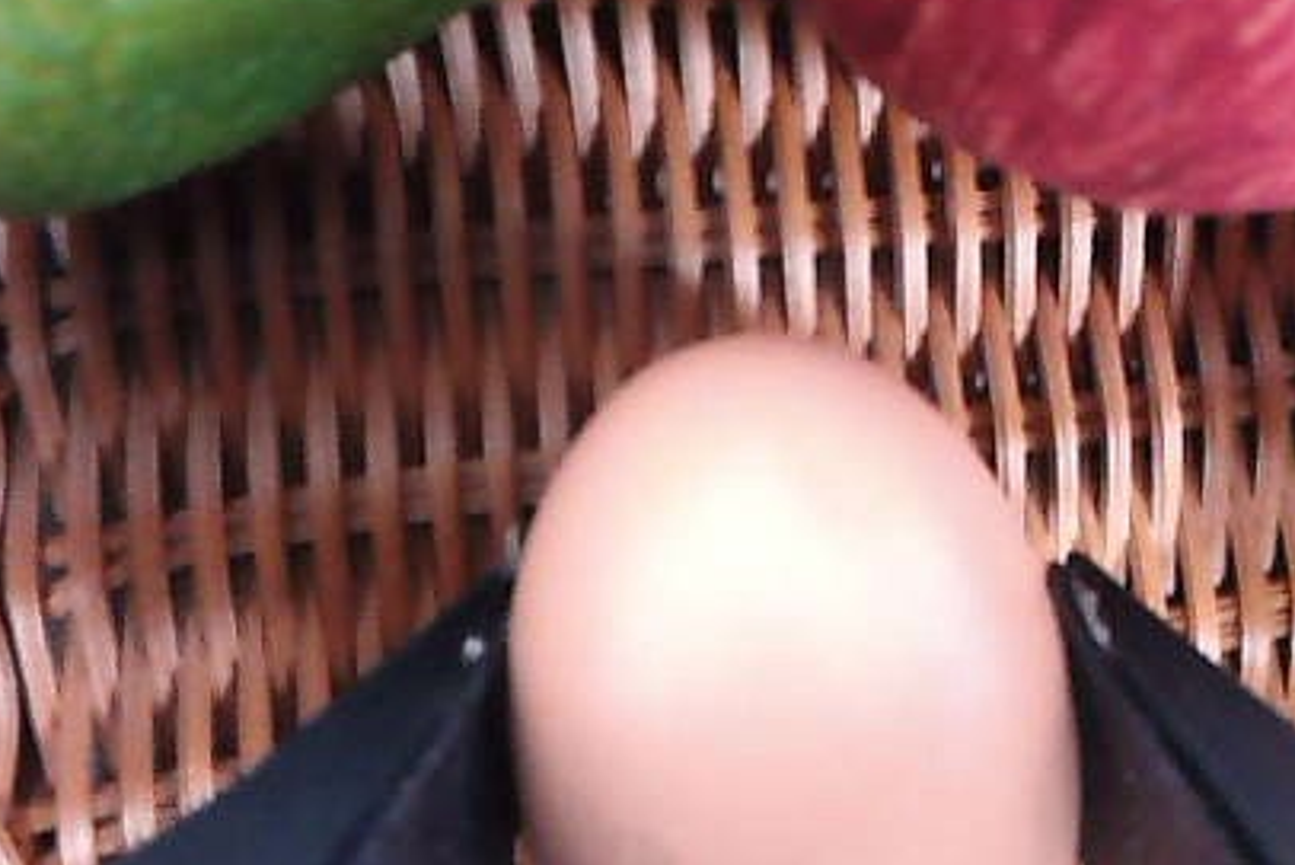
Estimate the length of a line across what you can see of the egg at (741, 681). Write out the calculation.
Actual size ≈ 3.9 cm
Opposite edges: (511, 681), (1066, 681)
Size in pixels = 1066 - 511 = 555 px
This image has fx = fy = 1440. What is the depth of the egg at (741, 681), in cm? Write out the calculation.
Distance from the camera = focal length * actual size / size in pixels = 1440 * 3.9 / 555 = 10.1 cm
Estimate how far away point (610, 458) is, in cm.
10.3
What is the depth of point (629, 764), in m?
0.093
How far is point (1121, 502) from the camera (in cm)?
13.9
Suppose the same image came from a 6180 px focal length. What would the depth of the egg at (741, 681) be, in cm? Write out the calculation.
Distance from the camera = focal length * actual size / size in pixels = 6180 * 3.9 / 555 = 43.4 cm
